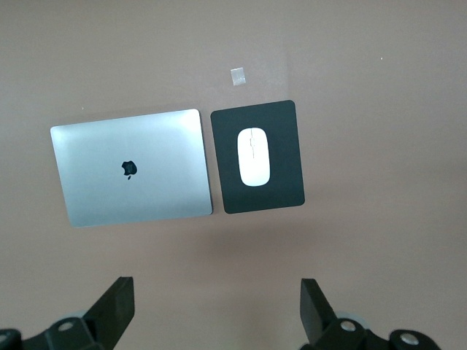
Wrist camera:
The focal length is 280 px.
[request] If motion from the laptop at (130, 169)'s position to the white mouse at (252, 140)'s position continued one more equal step, would it end up to the right or left of the white mouse at (252, 140)?
[reply] right
[request] Would a positive result for the width of the white mouse at (252, 140) minus the width of the laptop at (130, 169) indicate a calculation mistake?
[reply] yes
[request] Loading items starting from the right side of the image, is the laptop at (130, 169) loaded after or before the white mouse at (252, 140)?
[reply] after
